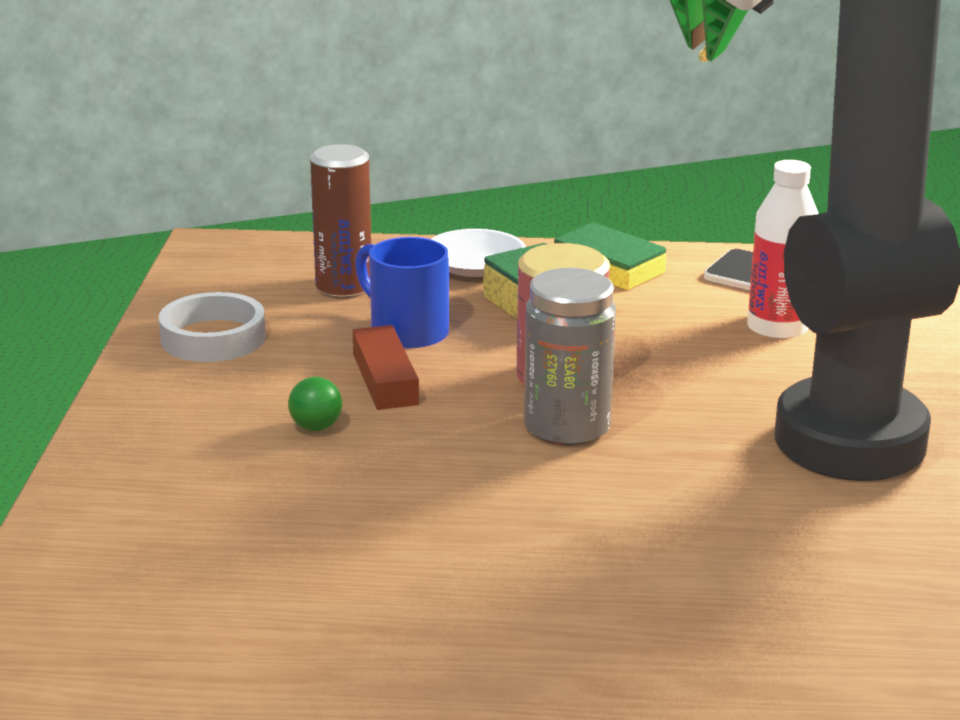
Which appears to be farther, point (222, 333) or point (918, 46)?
point (222, 333)

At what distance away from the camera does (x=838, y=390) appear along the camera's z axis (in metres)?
1.271

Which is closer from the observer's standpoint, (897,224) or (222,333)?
(897,224)

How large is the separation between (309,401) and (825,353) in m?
0.396

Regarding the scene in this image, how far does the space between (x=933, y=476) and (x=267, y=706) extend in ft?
1.801

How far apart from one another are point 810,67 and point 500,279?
3070mm

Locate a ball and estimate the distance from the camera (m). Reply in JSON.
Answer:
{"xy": [315, 403], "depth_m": 1.314}

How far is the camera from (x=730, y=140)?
14.471 ft

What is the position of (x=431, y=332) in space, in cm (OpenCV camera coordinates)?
(-4.2, -2.4, 147.2)

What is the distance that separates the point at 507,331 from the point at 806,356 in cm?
26.2

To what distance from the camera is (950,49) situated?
178.49 inches

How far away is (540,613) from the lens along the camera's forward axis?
112.1cm

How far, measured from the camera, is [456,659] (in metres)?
1.076

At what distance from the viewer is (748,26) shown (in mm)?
4284

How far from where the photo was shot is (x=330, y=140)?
4015 millimetres

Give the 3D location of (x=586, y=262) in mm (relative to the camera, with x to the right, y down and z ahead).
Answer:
(86, -79, 1366)

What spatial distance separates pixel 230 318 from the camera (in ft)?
4.984

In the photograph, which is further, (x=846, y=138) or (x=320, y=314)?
(x=320, y=314)
